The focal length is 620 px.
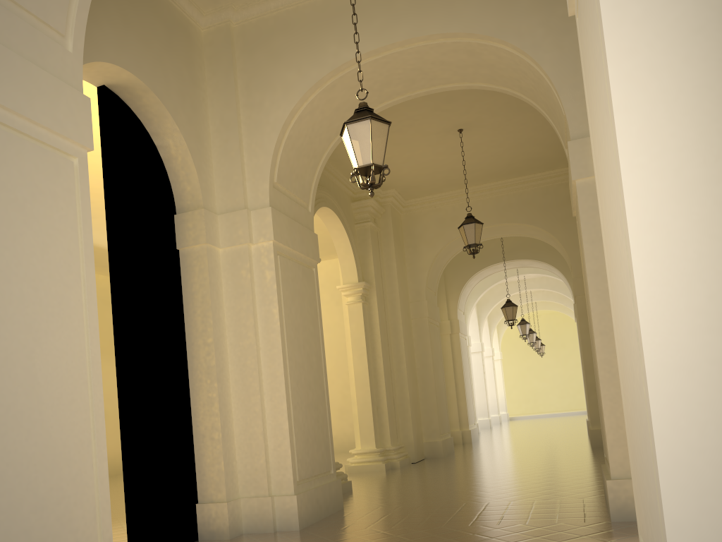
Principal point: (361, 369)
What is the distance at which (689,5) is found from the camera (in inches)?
84.7

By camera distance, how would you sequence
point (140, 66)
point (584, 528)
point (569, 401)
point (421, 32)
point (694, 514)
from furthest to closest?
point (569, 401) → point (421, 32) → point (140, 66) → point (584, 528) → point (694, 514)

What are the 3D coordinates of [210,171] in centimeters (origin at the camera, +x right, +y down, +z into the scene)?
(-191, -251, 785)

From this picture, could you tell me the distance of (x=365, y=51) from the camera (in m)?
7.39

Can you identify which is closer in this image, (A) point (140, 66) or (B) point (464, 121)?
(A) point (140, 66)

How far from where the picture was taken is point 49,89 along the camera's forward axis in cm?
445

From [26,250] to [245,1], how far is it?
5.30 m

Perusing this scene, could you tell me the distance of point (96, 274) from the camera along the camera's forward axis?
807 inches

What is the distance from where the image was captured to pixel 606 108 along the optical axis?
245cm

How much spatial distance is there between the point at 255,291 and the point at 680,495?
632 cm

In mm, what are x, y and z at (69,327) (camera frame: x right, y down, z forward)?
(-2089, -304, 4424)

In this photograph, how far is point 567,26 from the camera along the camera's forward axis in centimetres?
663

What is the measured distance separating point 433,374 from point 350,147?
34.1 ft

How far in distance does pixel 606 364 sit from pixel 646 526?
380 cm

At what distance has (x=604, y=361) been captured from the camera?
252 inches

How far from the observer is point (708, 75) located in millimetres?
2126

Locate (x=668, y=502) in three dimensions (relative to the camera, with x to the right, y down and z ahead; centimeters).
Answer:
(106, 46, 213)

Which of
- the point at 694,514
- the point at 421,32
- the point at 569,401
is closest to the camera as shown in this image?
the point at 694,514

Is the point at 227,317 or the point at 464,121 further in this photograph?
the point at 464,121

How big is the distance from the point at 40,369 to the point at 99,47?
378 cm

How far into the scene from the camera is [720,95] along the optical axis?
2112mm

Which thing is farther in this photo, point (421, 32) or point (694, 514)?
point (421, 32)

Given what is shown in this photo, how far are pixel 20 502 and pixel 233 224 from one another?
472 centimetres
